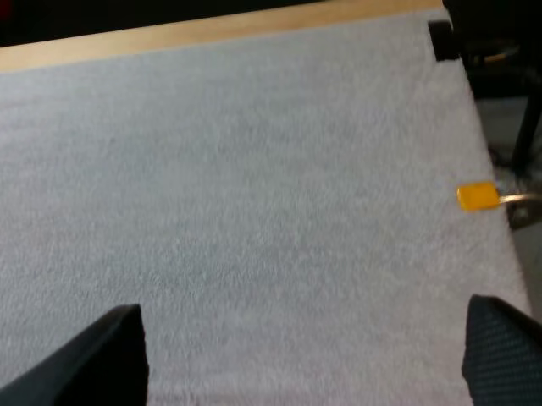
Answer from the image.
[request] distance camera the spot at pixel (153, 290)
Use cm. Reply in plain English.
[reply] Relative to the camera, the spot at pixel (153, 290) sits at a depth of 48.8 cm.
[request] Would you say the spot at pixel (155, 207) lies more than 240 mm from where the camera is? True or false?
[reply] true
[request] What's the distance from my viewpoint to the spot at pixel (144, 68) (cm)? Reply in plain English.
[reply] The depth of the spot at pixel (144, 68) is 62.2 cm.
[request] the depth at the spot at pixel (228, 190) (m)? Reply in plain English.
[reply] From where the picture was taken, the spot at pixel (228, 190) is about 0.522 m away.
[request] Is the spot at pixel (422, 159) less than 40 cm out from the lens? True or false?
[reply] false
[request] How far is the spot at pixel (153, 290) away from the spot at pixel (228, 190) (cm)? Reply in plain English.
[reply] Measured point to point, the spot at pixel (153, 290) and the spot at pixel (228, 190) are 12.2 cm apart.
